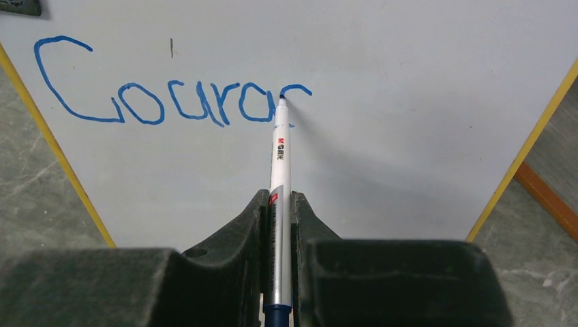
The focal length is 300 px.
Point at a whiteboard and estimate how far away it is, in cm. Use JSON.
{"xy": [155, 78], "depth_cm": 18.3}
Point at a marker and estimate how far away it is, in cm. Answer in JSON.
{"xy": [277, 301], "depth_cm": 9.6}
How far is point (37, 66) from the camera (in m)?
0.178
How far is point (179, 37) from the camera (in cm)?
16.9
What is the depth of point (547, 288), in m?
0.334
